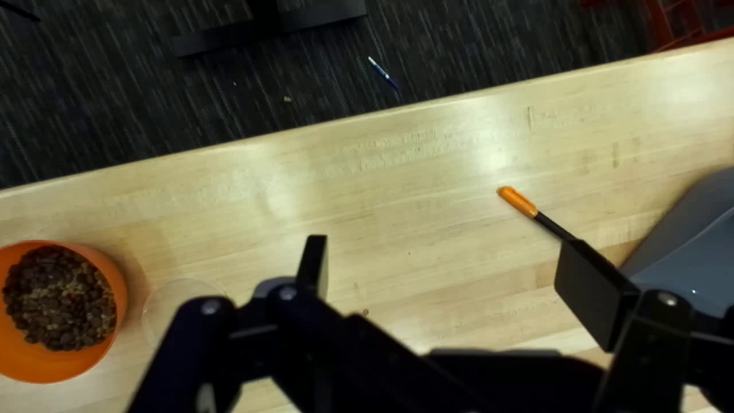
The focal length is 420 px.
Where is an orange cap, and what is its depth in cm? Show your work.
Position in the image: (517, 202)
Edges: (500, 187), (536, 215)
Apparent span = √((536 - 500)² + (215 - 187)²) = 46 px
Physical span ≈ 4.5 cm
Depth = focal length × physical span / apparent span = 420 × 4.5 / 46 = 41.1 cm
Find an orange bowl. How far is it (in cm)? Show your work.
Position in the image: (51, 366)
Edges: (64, 244), (64, 380)
Apparent span = 380 - 244 = 136 px
Physical span ≈ 11.7 cm
Depth = focal length × physical span / apparent span = 420 × 11.7 / 136 = 36.1 cm
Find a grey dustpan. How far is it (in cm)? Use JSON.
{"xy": [683, 257], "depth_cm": 43.6}
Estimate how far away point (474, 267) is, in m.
0.42
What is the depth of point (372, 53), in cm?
133.7
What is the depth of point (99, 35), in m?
1.26
